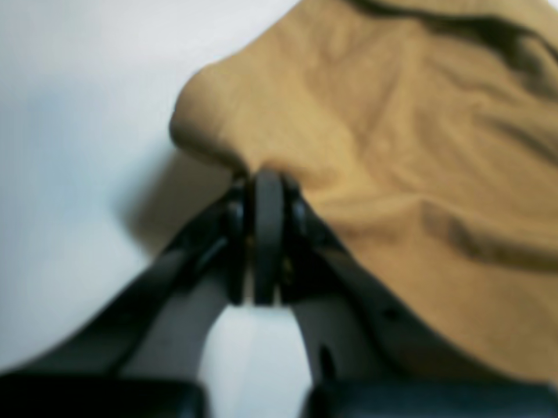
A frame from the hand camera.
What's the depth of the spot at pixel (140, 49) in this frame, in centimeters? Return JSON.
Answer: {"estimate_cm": 19.3}
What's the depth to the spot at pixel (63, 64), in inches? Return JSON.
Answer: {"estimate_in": 7.2}
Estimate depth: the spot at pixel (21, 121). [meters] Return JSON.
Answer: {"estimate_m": 0.171}
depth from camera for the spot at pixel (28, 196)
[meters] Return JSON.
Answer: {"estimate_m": 0.165}
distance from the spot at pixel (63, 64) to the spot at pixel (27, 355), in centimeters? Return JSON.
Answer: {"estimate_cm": 16.6}
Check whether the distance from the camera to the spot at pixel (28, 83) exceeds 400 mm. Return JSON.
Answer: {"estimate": false}
